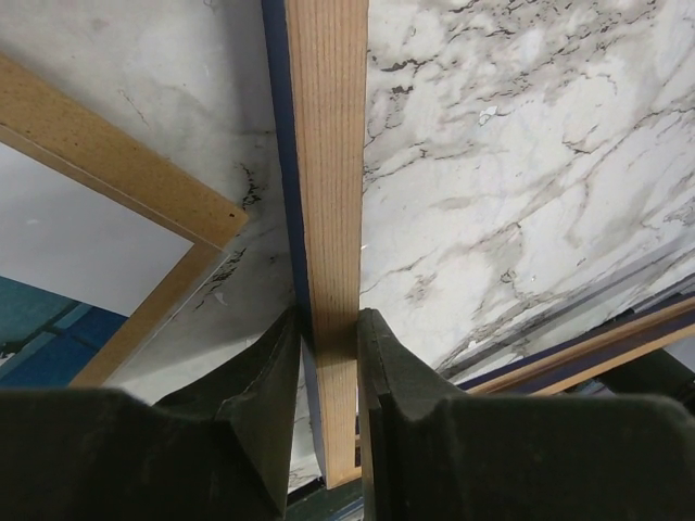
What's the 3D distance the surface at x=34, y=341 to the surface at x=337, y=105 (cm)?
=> 9.1 cm
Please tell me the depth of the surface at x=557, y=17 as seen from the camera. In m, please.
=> 0.127 m
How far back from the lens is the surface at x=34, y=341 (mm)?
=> 101 mm
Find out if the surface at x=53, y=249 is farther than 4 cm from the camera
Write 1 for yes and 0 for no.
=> 1
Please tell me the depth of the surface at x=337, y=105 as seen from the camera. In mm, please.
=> 92 mm
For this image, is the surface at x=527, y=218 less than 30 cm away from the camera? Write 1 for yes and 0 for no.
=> 1
